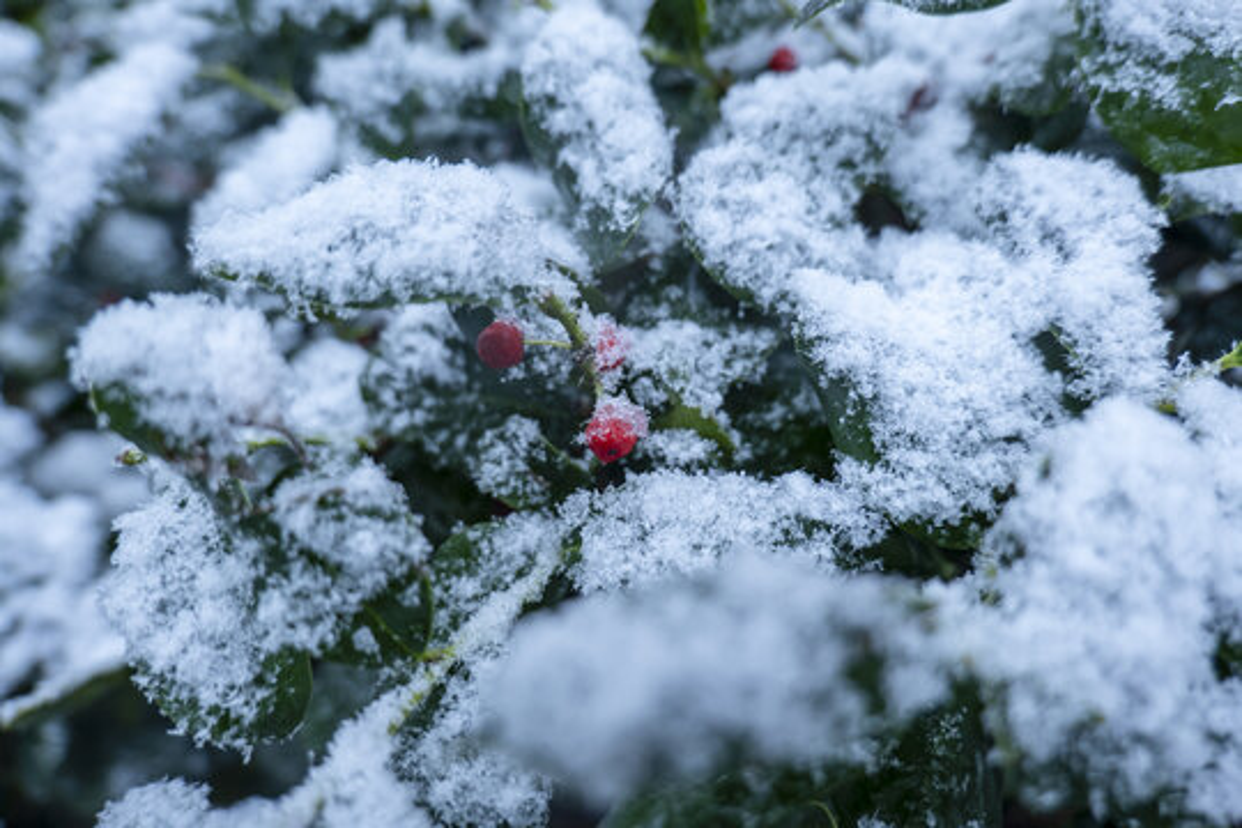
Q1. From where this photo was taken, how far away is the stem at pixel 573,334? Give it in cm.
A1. 16.2 centimeters

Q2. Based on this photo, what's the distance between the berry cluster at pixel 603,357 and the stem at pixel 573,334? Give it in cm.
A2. 0.7 centimeters

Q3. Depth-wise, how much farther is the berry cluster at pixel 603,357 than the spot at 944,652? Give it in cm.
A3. 3.7 centimeters

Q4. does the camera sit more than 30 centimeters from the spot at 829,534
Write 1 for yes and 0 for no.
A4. 0

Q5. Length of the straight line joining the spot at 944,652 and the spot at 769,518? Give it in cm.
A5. 3.5 centimeters

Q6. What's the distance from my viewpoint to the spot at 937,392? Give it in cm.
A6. 15.4 centimeters

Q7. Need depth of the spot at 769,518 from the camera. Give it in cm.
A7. 15.5 centimeters

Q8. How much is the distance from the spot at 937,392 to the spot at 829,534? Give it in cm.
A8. 2.7 centimeters

